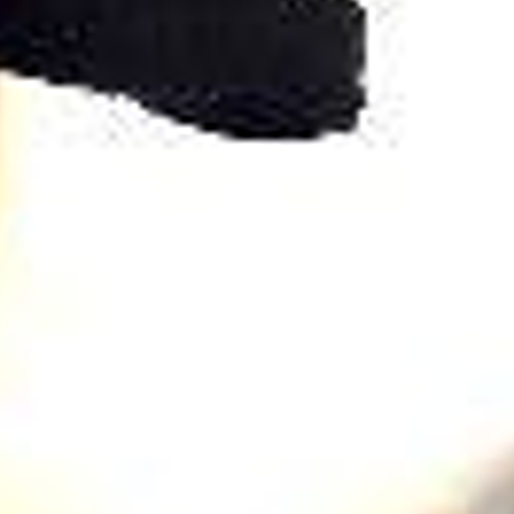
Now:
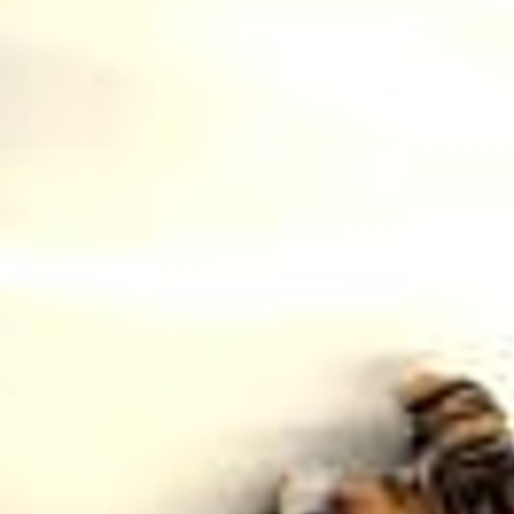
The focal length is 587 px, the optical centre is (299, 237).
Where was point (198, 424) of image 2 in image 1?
[415, 474]
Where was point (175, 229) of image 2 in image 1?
out of view
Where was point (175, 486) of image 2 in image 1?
out of view
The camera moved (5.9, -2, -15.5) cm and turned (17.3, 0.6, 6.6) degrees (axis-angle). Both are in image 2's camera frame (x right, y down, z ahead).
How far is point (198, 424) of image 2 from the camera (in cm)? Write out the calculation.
Match in image 1: (415, 474)
Lens distortion: too large to triangulate
Depth by eye ≈ 21.9 cm
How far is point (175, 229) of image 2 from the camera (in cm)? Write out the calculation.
Match in image 1: out of view, so can't triangulate
Depth by eye ≈ 20.8 cm
